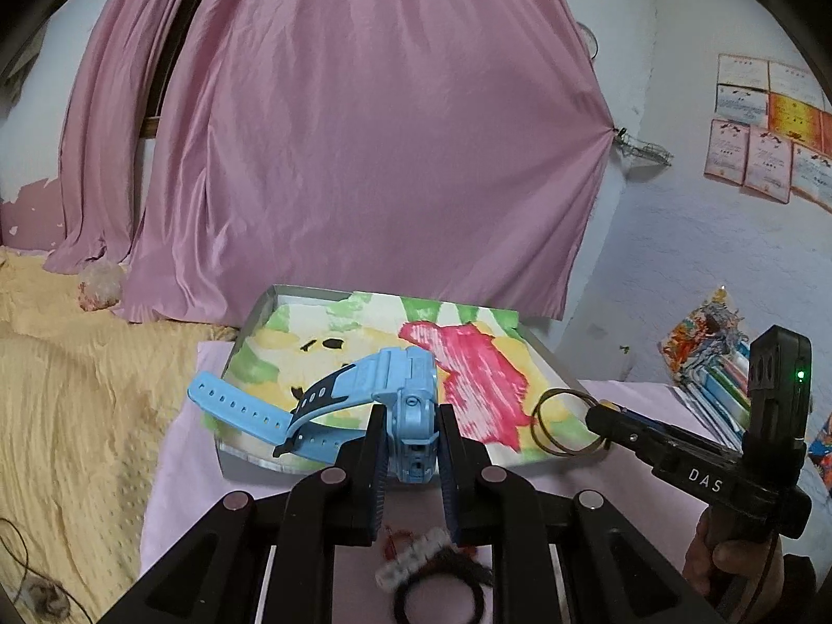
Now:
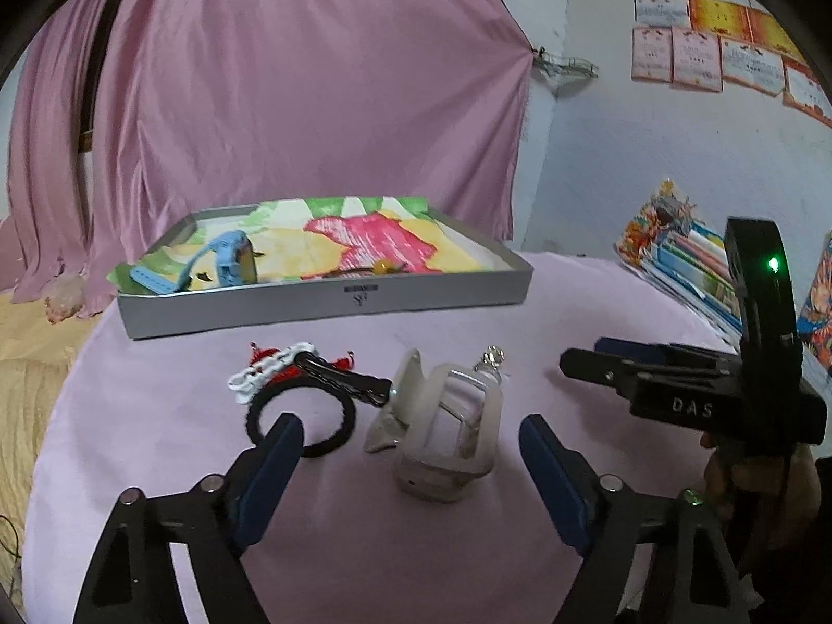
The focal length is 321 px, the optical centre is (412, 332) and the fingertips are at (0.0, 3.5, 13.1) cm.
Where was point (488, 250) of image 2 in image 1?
[569, 388]
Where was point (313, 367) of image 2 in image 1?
[450, 557]
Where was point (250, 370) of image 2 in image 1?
[395, 563]
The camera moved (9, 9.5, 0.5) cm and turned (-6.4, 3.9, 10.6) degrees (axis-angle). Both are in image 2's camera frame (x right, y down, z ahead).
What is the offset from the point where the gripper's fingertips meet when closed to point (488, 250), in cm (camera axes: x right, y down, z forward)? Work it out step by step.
In image 1: (569, 388)
Lens distortion: too large to triangulate
Depth by eye: about 34.0 cm
Right of the camera: about 8.5 cm
Down from the camera: about -9.1 cm
From the fingertips = (right, down, depth) - fingertips = (8.5, -9.1, 34.0) - (0.0, 3.5, 13.1) = (8.5, -12.6, 20.9) cm
Would closing now pinch that exact spot? no
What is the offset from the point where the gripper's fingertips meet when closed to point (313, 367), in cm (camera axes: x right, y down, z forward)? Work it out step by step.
In image 1: (450, 557)
Lens distortion: too large to triangulate
Depth by eye: about 16.6 cm
Right of the camera: about -5.3 cm
Down from the camera: about 1.9 cm
From the fingertips = (right, down, depth) - fingertips = (-5.3, 1.9, 16.6) - (0.0, 3.5, 13.1) = (-5.3, -1.6, 3.5) cm
Would closing now pinch that exact spot? no
